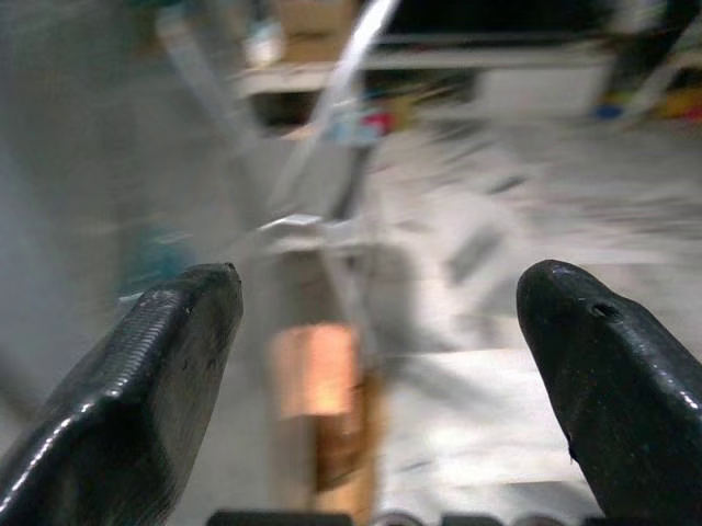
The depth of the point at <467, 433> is 0.890 meters.
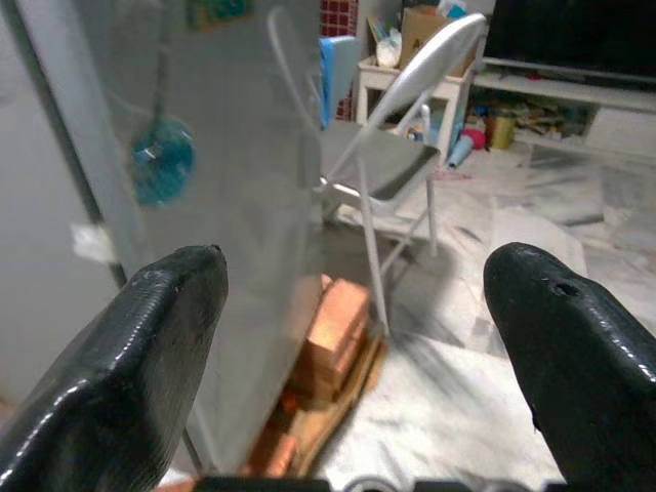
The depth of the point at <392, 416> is 0.904 meters.
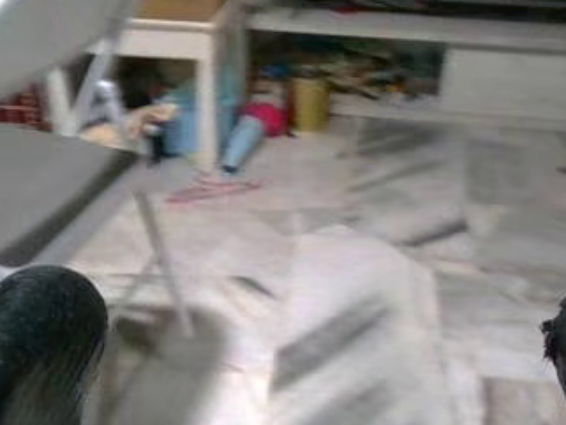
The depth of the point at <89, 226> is 0.942 meters.
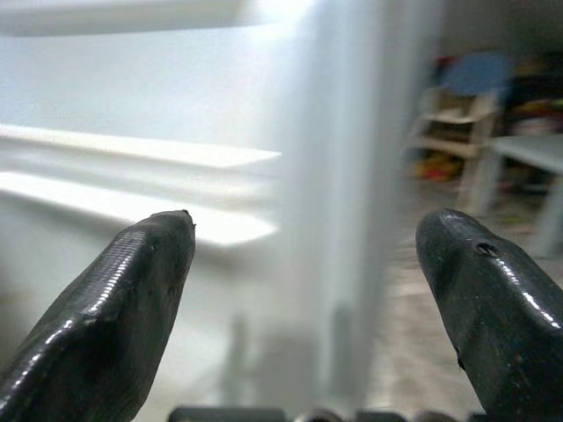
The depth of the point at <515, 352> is 0.063 meters.
